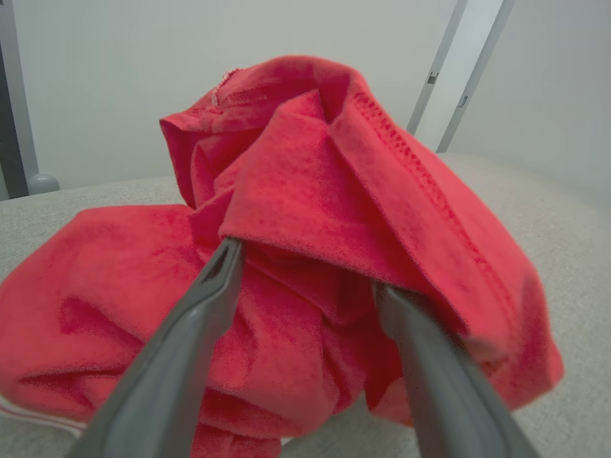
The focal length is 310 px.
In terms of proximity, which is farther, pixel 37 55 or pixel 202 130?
pixel 37 55

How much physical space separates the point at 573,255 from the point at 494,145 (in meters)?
0.567

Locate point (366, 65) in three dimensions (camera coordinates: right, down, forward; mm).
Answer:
(159, -431, 807)

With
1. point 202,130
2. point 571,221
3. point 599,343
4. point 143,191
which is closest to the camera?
point 202,130

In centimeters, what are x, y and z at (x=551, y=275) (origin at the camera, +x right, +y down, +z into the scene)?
(23.6, 4.4, 28.9)

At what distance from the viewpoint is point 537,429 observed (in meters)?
0.149

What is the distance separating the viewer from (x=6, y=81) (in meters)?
0.382

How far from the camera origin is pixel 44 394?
103 millimetres

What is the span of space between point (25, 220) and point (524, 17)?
3.314ft

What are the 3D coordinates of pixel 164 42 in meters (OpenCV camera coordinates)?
(-0.222, -0.293, 0.481)

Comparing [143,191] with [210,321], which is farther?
[143,191]

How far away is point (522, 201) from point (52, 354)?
56.8 centimetres

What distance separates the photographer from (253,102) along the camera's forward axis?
0.442ft

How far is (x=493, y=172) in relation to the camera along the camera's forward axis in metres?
0.596

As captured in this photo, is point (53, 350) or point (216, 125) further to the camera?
point (216, 125)

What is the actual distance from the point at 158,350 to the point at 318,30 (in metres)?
0.744

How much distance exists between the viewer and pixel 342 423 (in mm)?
136

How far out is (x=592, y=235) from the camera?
16.44 inches

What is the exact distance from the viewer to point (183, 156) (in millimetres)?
177

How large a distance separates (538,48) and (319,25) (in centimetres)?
52.1

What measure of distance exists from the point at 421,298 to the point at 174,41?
57.0 centimetres

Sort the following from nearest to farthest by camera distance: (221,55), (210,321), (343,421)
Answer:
(210,321) → (343,421) → (221,55)

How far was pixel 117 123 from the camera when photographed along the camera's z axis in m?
0.500
